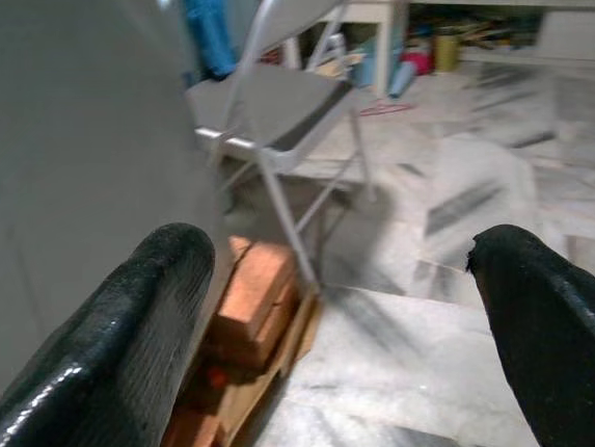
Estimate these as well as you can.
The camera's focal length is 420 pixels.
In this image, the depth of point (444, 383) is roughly 851 mm.
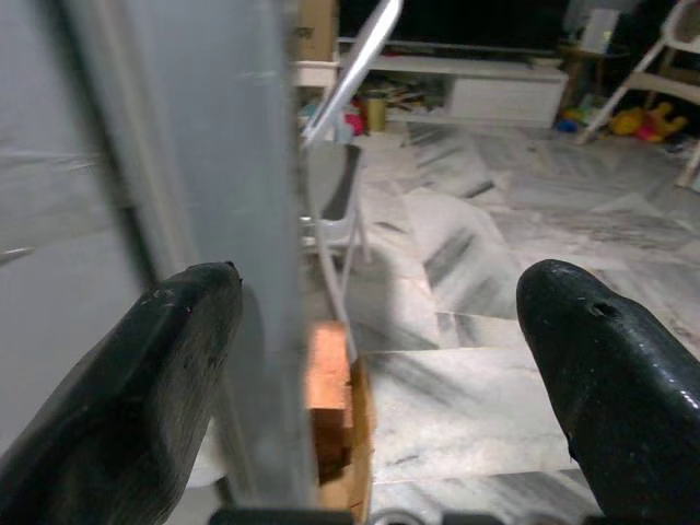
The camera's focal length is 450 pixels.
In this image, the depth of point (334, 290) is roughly 900 mm.
